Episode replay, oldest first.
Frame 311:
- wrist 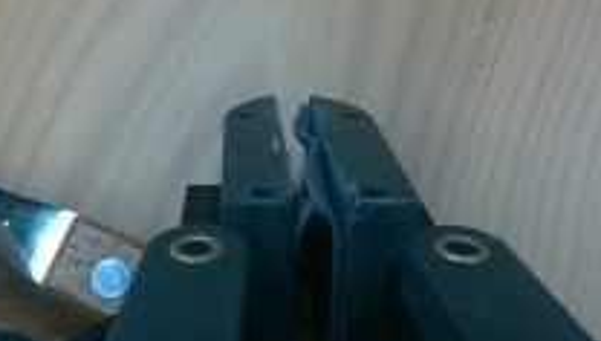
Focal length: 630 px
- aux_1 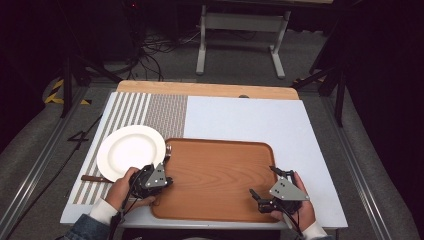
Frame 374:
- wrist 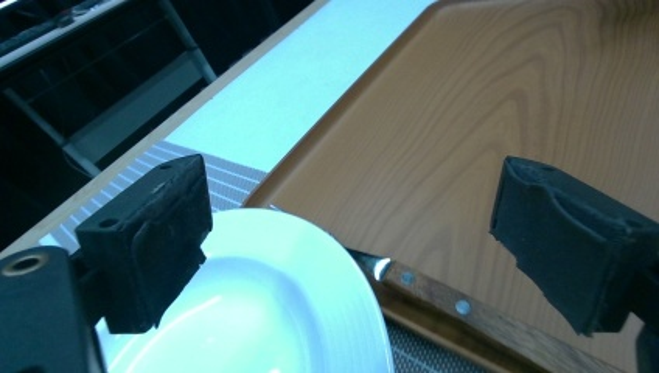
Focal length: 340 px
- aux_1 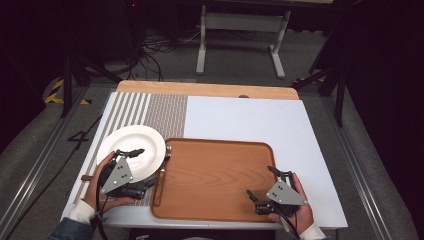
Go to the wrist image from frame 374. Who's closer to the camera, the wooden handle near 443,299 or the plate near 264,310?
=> the wooden handle
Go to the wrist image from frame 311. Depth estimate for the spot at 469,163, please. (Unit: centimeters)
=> 10.8 cm
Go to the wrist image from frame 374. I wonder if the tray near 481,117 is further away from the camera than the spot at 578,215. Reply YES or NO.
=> YES
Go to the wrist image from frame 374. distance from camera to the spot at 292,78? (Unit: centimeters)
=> 41.9 cm
